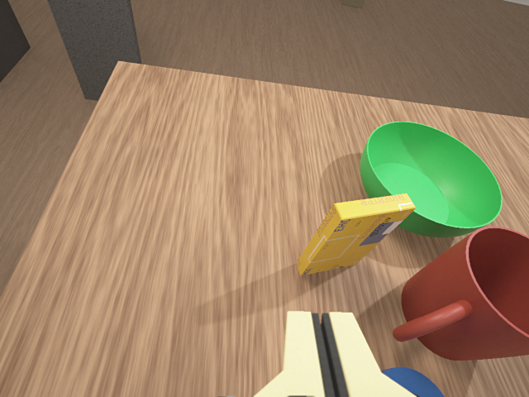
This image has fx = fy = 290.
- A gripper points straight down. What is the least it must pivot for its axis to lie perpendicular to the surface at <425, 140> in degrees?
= 78
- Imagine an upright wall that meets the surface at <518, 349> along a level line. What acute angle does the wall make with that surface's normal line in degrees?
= 89
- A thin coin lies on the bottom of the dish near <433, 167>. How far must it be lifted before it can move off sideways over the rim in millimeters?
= 48
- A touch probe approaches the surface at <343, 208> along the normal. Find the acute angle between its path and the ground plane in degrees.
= 89
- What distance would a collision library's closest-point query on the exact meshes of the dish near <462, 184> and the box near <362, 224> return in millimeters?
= 43
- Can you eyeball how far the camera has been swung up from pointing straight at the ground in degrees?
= 37
